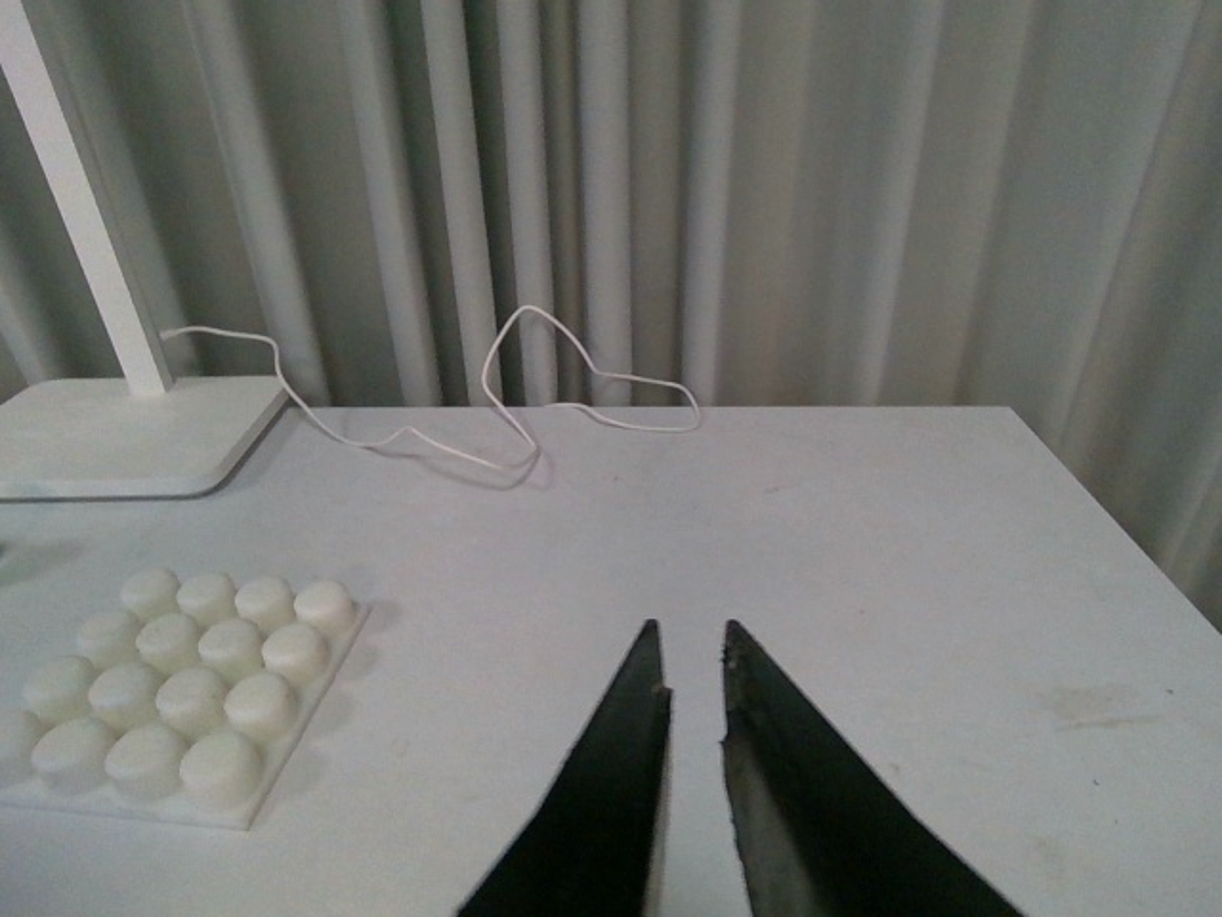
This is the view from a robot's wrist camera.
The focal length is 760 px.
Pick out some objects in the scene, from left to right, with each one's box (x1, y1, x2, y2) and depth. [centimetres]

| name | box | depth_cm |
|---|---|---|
| white egg tray | [0, 569, 369, 829] | 31.7 |
| white lamp | [0, 0, 284, 501] | 54.3 |
| gray curtain | [0, 0, 1222, 621] | 56.6 |

